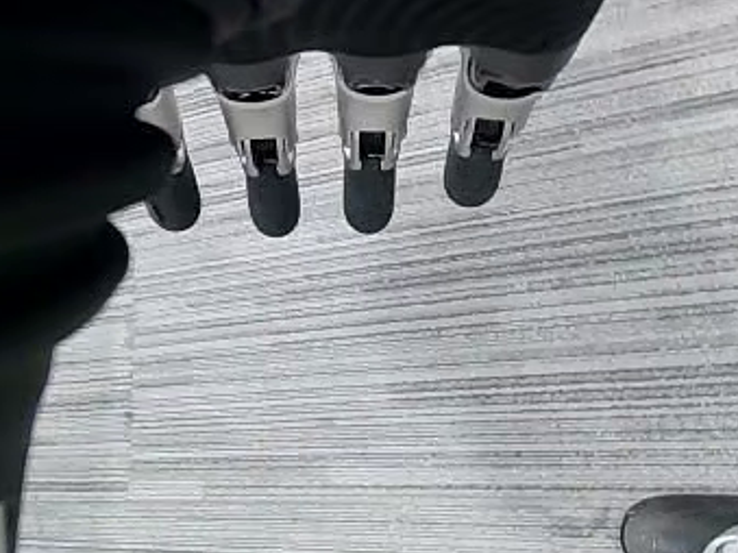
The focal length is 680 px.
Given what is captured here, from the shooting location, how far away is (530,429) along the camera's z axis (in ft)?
2.11

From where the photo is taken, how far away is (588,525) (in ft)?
2.05

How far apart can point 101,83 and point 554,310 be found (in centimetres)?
61.3

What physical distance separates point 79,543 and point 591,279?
2.385 feet

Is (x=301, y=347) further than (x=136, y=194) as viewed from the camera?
Yes

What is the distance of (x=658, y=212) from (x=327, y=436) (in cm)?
39.2

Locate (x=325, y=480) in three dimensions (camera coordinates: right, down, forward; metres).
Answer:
(-0.048, 0.214, 0.735)

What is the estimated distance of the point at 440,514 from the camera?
0.68 meters

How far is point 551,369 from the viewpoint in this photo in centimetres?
63.5

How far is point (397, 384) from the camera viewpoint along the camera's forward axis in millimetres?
700

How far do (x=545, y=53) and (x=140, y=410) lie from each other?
845 millimetres

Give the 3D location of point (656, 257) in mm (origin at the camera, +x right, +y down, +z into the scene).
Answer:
(244, -17, 599)

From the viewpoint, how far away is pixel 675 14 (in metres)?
0.60

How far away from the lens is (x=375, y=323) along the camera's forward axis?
710 millimetres

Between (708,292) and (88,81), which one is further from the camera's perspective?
(708,292)

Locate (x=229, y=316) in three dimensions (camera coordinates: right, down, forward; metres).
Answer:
(-0.164, 0.047, 0.794)

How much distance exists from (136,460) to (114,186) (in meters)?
0.88

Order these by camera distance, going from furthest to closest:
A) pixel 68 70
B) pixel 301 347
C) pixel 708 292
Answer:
1. pixel 301 347
2. pixel 708 292
3. pixel 68 70

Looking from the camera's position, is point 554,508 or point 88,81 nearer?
point 88,81

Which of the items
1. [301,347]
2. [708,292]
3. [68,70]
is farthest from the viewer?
[301,347]

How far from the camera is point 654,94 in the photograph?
0.60 metres

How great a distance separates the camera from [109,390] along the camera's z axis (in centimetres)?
87.9

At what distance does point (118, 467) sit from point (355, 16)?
897 millimetres
